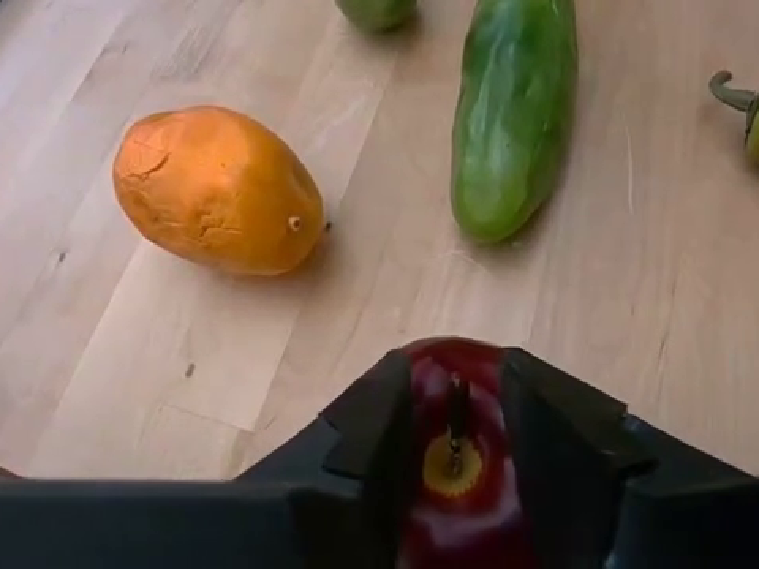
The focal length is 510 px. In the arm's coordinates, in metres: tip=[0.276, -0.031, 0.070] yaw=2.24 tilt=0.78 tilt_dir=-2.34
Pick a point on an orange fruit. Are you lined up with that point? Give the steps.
Orange fruit: pixel (215, 187)
Spot straight below the gripper: (451, 379)
Gap right in the picture: about -0.078 m
Gap up in the picture: about 0.076 m
Picture right, in the arm's axes = (cos(yaw), sin(yaw)) = (cos(2.24), sin(2.24)) = (-0.620, 0.784)
Picture up, in the arm's axes = (-sin(yaw), cos(yaw)) = (-0.784, -0.620)
Move = gap right * picture right + gap up * picture up = -0.078 * (-0.620, 0.784) + 0.076 * (-0.784, -0.620) = (-0.011, -0.108) m
Target = tip + move = (0.276, -0.031) + (-0.011, -0.108) = (0.265, -0.139) m
Distance to move = sqrt((-0.011)^2 + (-0.108)^2) = 0.109 m
Lined up (within 0.02 m)? 0.109 >= 0.02, so no
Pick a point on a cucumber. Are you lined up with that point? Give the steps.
Cucumber: pixel (521, 57)
Spot straight below the gripper: (451, 379)
Gap right in the picture: about 0.029 m
Gap up in the picture: about 0.130 m
Picture right, in the arm's axes = (cos(yaw), sin(yaw)) = (cos(2.24), sin(2.24)) = (-0.620, 0.784)
Picture up, in the arm's axes = (-sin(yaw), cos(yaw)) = (-0.784, -0.620)
Move = gap right * picture right + gap up * picture up = 0.029 * (-0.620, 0.784) + 0.130 * (-0.784, -0.620) = (-0.120, -0.058) m
Target = tip + move = (0.276, -0.031) + (-0.120, -0.058) = (0.156, -0.089) m
Distance to move = sqrt((-0.120)^2 + (-0.058)^2) = 0.133 m
Lined up (within 0.02 m)? 0.133 >= 0.02, so no
